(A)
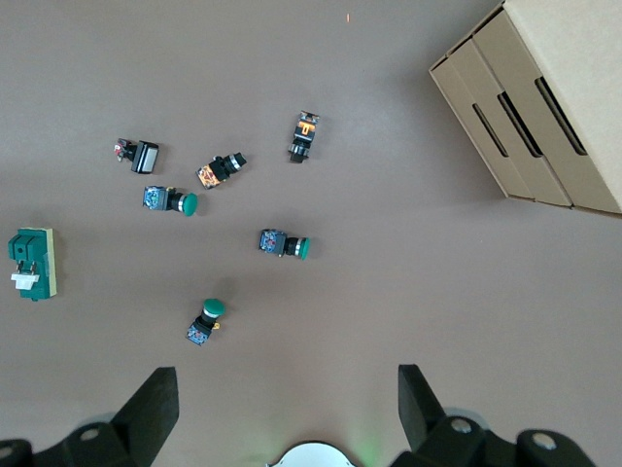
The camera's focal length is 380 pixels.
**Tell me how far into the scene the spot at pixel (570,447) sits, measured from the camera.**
9.4 centimetres

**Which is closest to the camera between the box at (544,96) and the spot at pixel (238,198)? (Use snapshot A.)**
the box at (544,96)

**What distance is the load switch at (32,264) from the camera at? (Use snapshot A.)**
61.6 centimetres

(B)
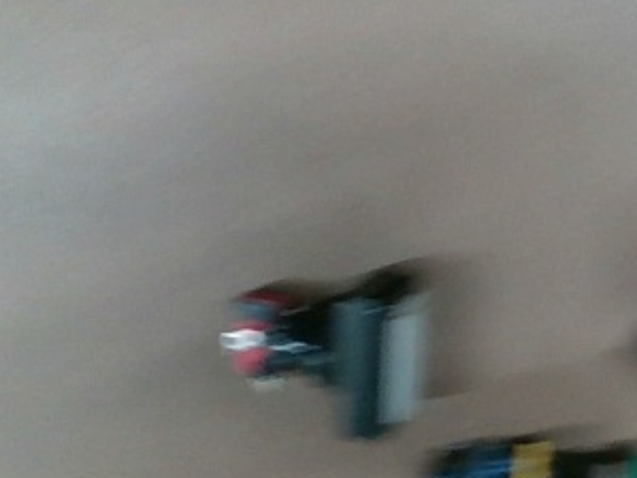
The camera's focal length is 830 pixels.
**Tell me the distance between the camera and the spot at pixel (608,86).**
24.5 centimetres

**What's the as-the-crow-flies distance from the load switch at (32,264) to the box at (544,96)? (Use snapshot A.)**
75.8 centimetres

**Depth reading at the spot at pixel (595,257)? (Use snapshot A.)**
62.7 centimetres

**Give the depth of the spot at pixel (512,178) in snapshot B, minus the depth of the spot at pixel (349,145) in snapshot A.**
-34.3 centimetres

